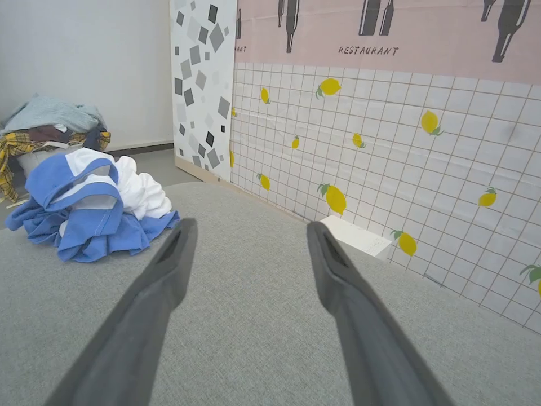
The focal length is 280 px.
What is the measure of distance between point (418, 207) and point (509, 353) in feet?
1.88

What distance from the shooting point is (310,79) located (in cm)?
92.0

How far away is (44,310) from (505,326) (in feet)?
1.62

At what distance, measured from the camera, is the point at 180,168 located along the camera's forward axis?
65.02 inches

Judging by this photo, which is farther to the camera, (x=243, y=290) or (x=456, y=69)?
(x=456, y=69)

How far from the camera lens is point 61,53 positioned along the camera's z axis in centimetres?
132.4

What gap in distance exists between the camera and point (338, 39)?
82.3cm

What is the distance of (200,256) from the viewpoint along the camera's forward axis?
1.154ft

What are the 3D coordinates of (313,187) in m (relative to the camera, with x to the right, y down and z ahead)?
(0.152, -0.056, 1.029)

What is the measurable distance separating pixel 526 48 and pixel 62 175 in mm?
876

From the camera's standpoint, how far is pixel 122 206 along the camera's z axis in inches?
12.66

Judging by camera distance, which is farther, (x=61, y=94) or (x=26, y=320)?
(x=61, y=94)

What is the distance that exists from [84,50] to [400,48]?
61.97 inches

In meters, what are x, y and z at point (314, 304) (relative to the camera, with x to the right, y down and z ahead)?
(0.046, 0.107, 0.300)

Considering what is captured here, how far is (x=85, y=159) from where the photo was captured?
344 mm

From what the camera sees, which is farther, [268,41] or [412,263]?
[268,41]

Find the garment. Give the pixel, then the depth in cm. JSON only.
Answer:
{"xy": [89, 206], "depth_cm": 32.2}

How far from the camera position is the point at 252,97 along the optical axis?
1102mm
